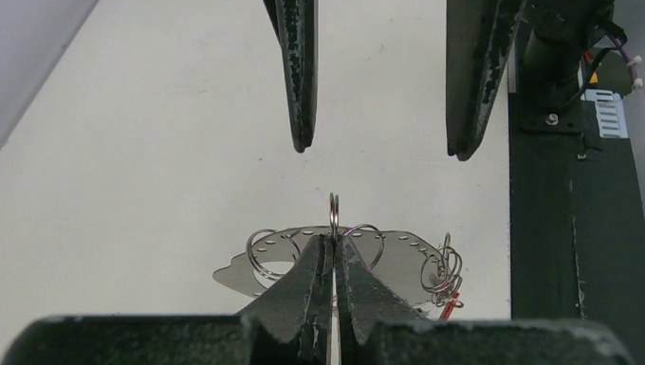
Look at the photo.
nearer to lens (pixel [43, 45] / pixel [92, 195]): pixel [92, 195]
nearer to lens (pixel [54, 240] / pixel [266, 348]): pixel [266, 348]
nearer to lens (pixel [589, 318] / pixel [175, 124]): pixel [589, 318]
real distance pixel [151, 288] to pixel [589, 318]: 44.7 centimetres
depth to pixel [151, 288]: 46.1 centimetres
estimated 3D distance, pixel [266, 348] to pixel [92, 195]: 58.4 centimetres
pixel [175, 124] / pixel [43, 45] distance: 30.3 centimetres
